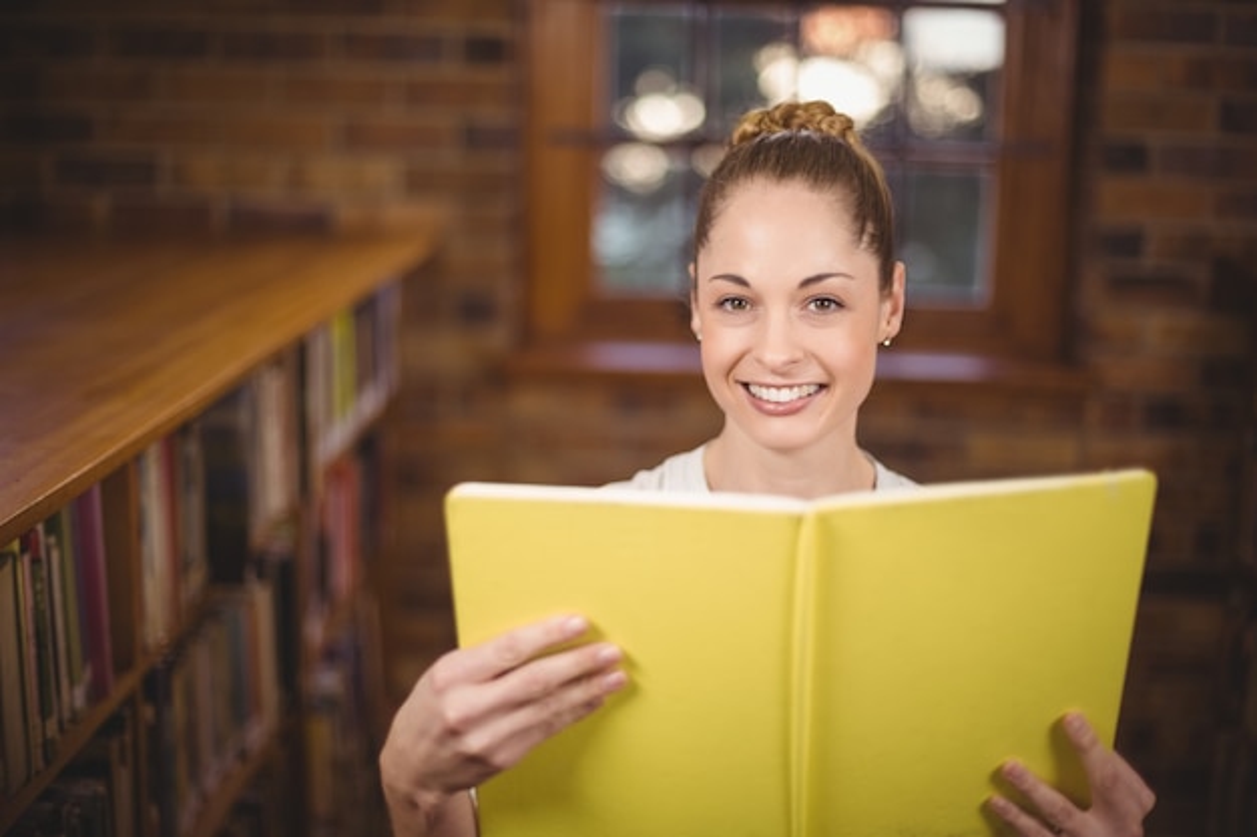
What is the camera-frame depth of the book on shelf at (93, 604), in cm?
144.0
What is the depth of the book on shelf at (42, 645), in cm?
132.9
